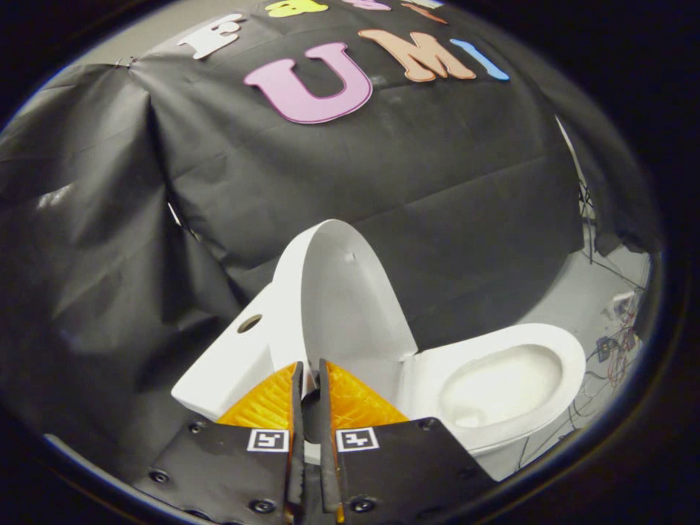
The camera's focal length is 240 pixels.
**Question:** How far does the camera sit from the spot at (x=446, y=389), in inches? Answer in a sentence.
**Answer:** Along the camera's viewing axis, the spot at (x=446, y=389) is 15.7in out.

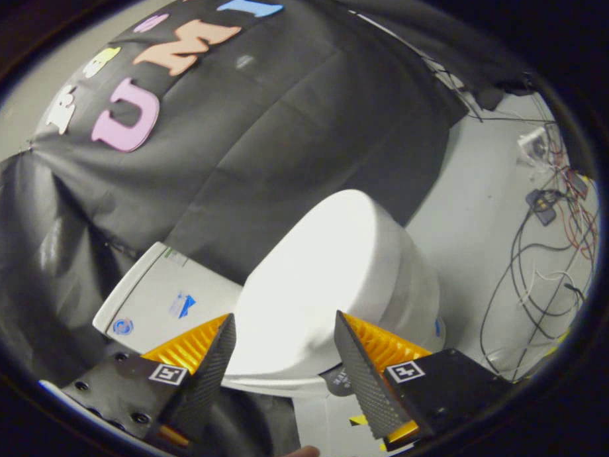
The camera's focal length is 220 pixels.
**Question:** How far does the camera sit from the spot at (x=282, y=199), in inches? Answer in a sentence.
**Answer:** Along the camera's viewing axis, the spot at (x=282, y=199) is 27.2in out.

